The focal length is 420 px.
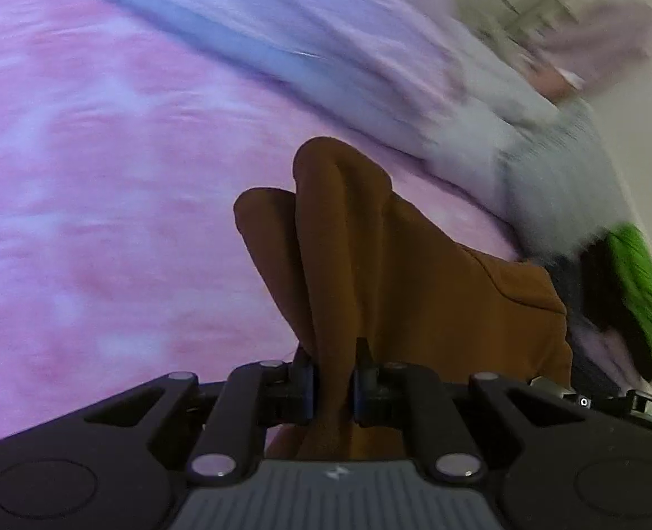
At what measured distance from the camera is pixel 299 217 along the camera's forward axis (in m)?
0.137

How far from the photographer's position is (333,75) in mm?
603

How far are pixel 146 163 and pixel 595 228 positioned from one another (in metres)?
0.965

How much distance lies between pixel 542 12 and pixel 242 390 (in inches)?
90.45

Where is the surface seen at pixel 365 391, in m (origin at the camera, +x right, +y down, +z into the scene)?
(0.010, 0.033, 0.105)

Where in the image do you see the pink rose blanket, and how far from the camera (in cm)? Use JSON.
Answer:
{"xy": [69, 169], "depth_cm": 36.1}

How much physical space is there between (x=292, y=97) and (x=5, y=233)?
483 millimetres

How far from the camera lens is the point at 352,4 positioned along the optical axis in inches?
19.64

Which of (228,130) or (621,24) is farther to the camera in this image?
(621,24)

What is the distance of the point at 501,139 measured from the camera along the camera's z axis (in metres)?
0.848

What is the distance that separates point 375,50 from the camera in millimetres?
549

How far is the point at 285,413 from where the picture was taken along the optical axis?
0.104 m

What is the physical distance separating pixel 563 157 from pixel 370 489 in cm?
99.7

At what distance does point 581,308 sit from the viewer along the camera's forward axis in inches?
25.64

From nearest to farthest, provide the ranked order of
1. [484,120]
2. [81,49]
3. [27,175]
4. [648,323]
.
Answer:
[27,175], [81,49], [648,323], [484,120]

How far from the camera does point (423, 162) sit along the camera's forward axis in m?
0.773

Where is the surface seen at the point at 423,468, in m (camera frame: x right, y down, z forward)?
(0.016, 0.034, 0.062)

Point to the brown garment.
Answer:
[404, 275]

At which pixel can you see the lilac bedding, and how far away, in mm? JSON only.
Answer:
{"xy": [264, 1], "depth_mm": 500}

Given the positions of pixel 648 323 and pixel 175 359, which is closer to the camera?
pixel 175 359
